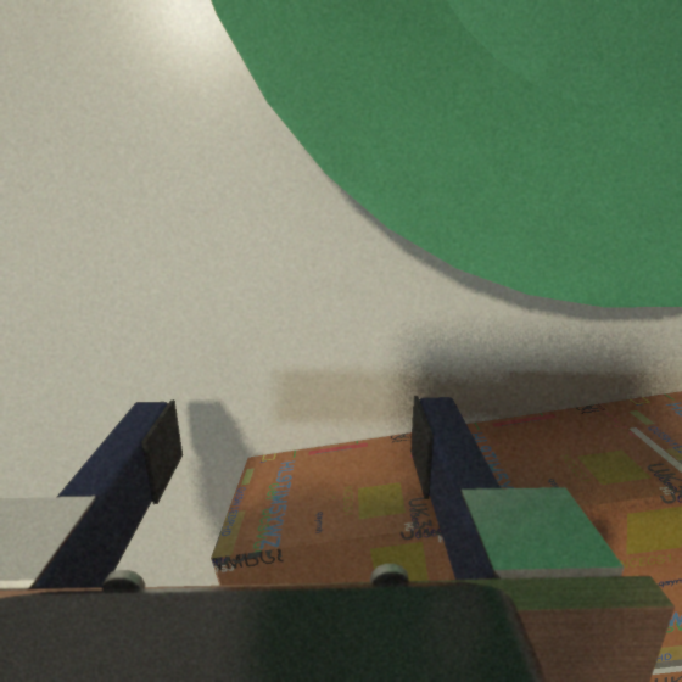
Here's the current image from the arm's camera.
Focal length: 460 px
* **hand-frame displacement to the box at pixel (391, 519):** Right: 0.02 m, then down: 0.01 m, then back: 0.02 m
* **the spot at pixel (469, 312) forward separation from the gripper tips along the approach axis:** 0.02 m
* **offset from gripper axis to the spot at pixel (648, 351):** Right: 0.10 m, then up: 0.01 m
* **tool tip to the spot at pixel (498, 71):** 0.10 m
